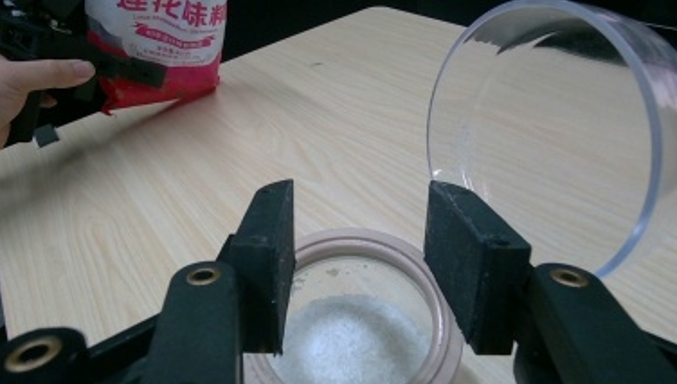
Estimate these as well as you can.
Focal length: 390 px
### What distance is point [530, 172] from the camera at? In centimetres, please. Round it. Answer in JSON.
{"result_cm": 14}

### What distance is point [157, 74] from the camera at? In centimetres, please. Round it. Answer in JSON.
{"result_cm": 38}

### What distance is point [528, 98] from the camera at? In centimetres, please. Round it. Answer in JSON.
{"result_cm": 13}

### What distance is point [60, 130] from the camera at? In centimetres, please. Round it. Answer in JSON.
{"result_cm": 44}

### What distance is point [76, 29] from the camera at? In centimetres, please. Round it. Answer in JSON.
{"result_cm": 33}

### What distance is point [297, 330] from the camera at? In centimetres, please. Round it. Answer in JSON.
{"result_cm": 15}

